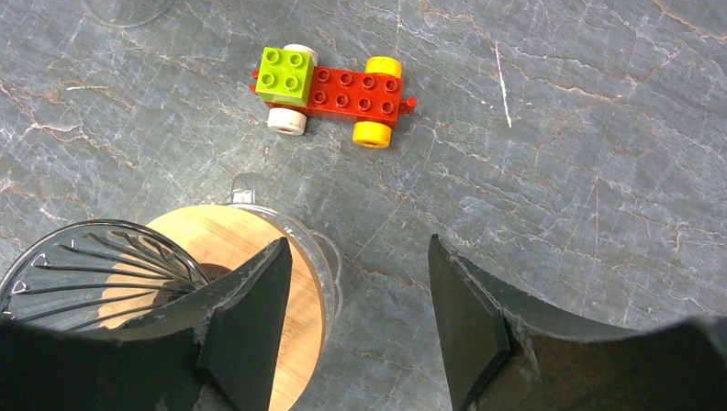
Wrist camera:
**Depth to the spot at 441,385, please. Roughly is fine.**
around 11 in

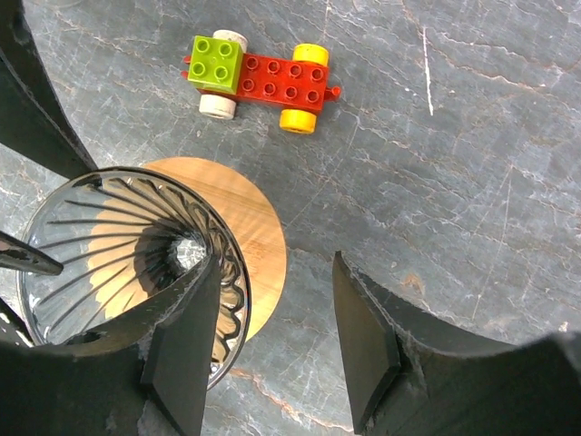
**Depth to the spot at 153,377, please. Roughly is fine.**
around 3 in

